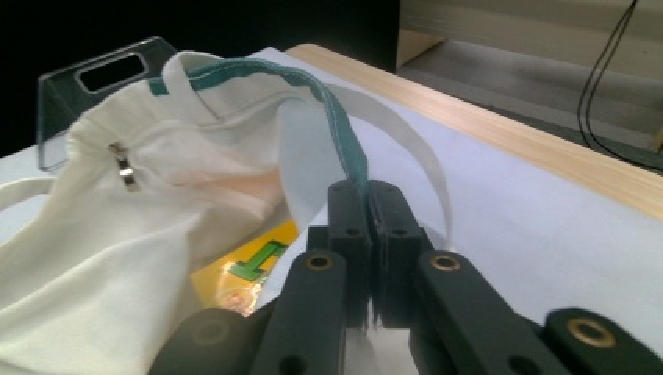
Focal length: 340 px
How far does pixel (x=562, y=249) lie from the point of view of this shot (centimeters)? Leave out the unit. 23.2
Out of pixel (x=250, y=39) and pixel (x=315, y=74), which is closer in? pixel (x=315, y=74)
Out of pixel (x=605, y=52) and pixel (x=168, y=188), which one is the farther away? pixel (x=605, y=52)
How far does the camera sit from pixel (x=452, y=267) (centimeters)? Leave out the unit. 6.9
